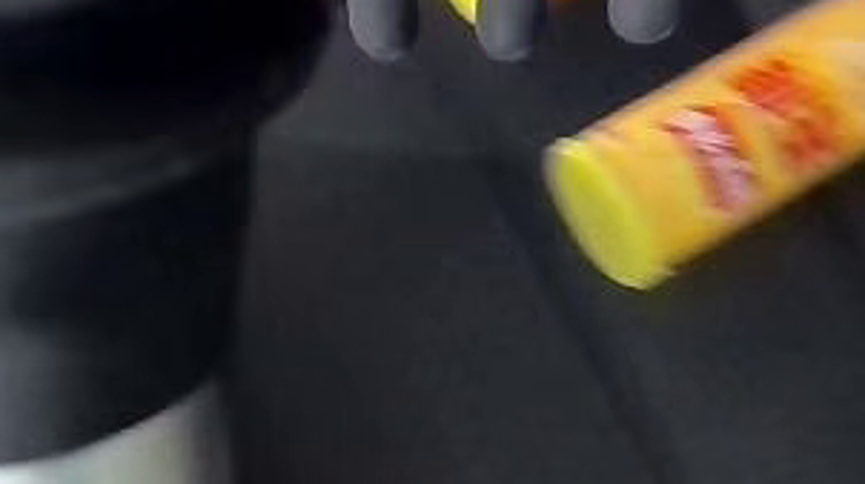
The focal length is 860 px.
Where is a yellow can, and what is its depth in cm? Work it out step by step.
Pixel: (797, 98)
Edge pixels: (769, 26), (846, 166)
Apparent size = √((846 − 769)² + (166 − 26)²) = 160 px
True size ≈ 5.8 cm
Distance = focal length × true size / apparent size = 860 × 5.8 / 160 = 31.2 cm
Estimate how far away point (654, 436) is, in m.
0.478
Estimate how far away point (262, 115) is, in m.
0.066
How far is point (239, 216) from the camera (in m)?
0.075
